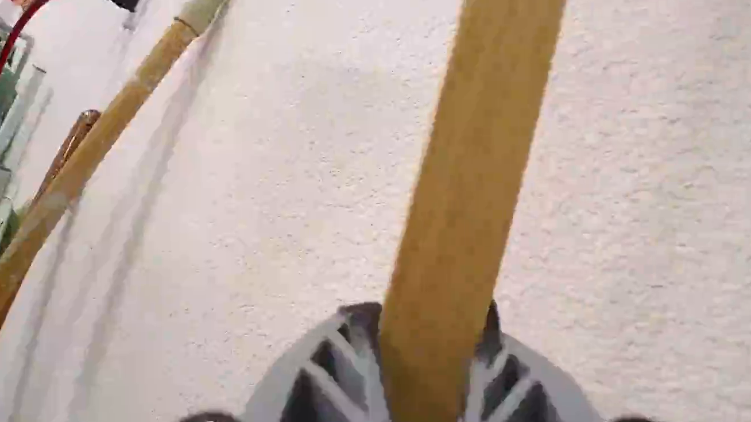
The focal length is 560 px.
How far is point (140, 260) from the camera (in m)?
0.471
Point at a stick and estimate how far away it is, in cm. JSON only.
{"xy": [461, 211], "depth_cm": 10.6}
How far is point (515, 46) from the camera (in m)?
0.105
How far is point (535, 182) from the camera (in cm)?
24.7
